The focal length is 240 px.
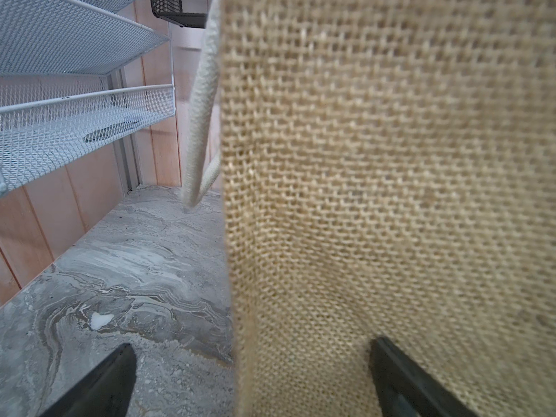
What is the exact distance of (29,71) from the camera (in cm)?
25.2

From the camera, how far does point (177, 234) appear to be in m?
0.342

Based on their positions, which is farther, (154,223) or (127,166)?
(127,166)

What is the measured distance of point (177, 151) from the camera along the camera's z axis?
0.477m

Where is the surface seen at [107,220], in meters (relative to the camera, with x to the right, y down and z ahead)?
(-0.269, 0.017, 0.353)

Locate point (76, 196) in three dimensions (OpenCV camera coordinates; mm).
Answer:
(-325, -18, 356)

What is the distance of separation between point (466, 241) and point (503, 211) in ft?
0.036

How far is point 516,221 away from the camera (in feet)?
0.231

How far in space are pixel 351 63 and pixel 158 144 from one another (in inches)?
19.03

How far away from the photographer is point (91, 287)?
9.67 inches

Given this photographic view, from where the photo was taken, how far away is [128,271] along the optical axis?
27.2 cm

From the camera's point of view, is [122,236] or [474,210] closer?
[474,210]

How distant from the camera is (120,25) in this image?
24.8 centimetres

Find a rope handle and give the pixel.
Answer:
[201, 105]

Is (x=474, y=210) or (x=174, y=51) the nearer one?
(x=474, y=210)

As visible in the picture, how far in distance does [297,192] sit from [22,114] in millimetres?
206

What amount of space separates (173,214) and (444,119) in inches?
15.44

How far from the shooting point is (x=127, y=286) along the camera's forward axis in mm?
253
